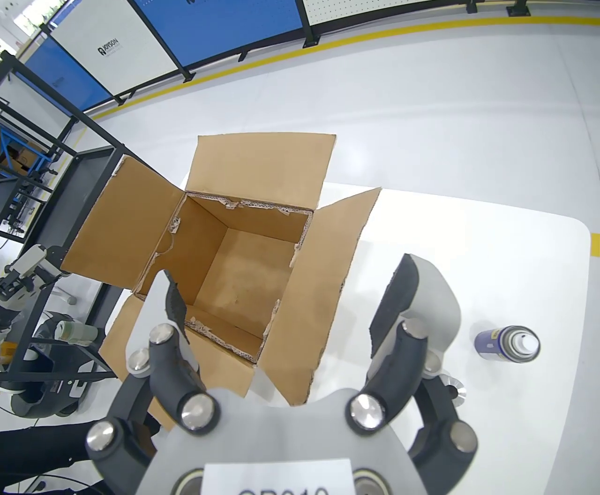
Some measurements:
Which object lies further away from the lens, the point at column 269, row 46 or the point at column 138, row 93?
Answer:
point at column 138, row 93
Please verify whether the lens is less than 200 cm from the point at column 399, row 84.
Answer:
Yes
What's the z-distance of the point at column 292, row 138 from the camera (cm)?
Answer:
37
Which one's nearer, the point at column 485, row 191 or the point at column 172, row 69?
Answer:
point at column 485, row 191
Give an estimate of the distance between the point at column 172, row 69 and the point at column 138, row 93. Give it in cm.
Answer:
84
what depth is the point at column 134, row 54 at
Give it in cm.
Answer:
224
